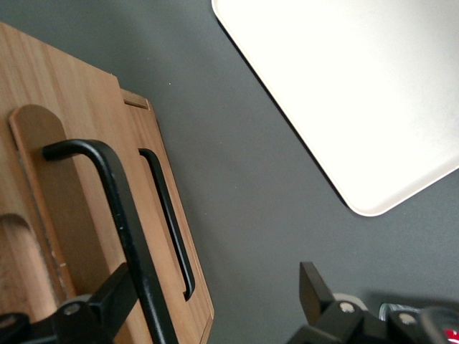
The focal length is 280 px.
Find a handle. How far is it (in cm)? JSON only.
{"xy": [153, 161], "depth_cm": 30.0}
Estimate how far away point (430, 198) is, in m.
0.371
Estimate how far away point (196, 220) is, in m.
0.417
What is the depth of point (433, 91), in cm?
35.3
